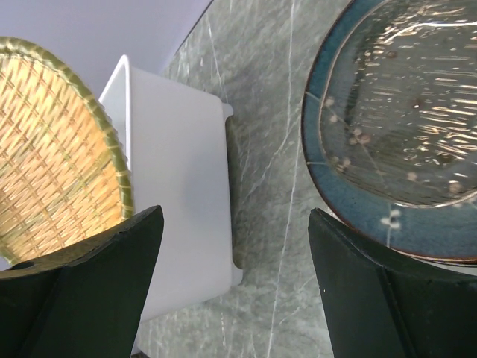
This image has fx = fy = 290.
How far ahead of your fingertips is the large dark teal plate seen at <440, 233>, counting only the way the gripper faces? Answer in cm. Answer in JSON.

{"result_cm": 1.3}

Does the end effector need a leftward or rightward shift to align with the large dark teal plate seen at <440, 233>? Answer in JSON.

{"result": "right"}

